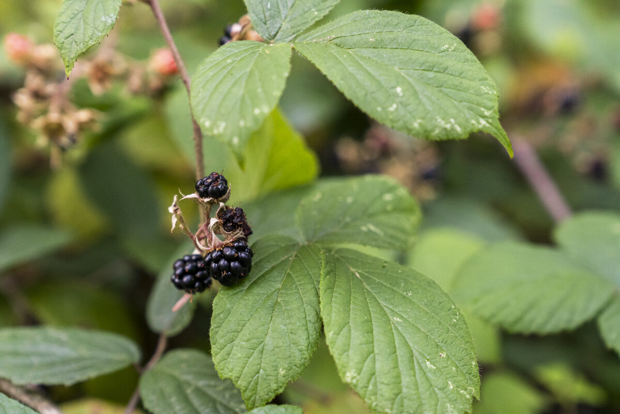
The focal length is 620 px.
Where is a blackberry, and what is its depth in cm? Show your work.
Position in the image: (229, 262)
Endpoints: (208, 274), (251, 250)
Size in the image = √((251 - 208)² + (274 - 250)²) = 49 px
Real size ≈ 1.6 cm
Distance from the camera = focal length × real size / size in the image = 620 × 1.6 / 49 = 20.2 cm
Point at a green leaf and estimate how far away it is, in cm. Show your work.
Position in the image: (407, 74)
Endpoints: (312, 31), (509, 143)
Size in the image = √((509 - 312)² + (143 - 31)²) = 227 px
Real size ≈ 7.1 cm
Distance from the camera = focal length × real size / size in the image = 620 × 7.1 / 227 = 19.4 cm
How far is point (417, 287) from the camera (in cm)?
21.5
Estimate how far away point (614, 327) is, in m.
0.258
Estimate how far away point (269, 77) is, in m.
0.186
